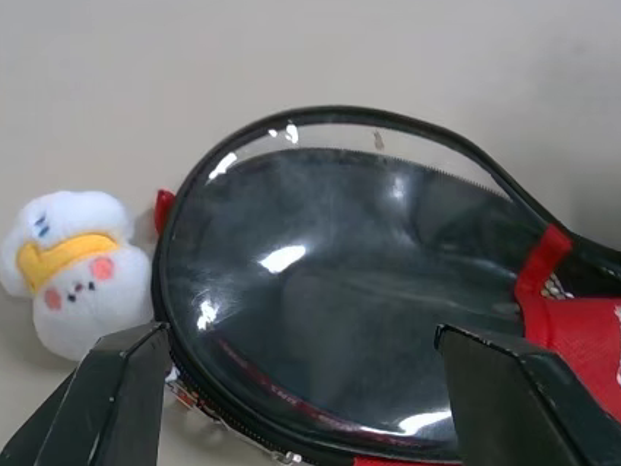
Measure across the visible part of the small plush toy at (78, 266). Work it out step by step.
True size ≈ 4.4 cm
Edge pixels: (26, 297), (131, 237)
Apparent size = √((131 − 26)² + (297 − 237)²) = 121 px
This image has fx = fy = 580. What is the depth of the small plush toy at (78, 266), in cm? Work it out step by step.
Depth = focal length × true size ÷ apparent size = 580 × 4.4 ÷ 121 = 21.1 cm
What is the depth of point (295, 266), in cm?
23.5
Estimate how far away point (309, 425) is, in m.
0.196
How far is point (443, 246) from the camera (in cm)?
25.0
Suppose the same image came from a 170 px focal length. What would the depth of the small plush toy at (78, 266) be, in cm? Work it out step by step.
Depth = focal length × true size ÷ apparent size = 170 × 4.4 ÷ 121 = 6.2 cm
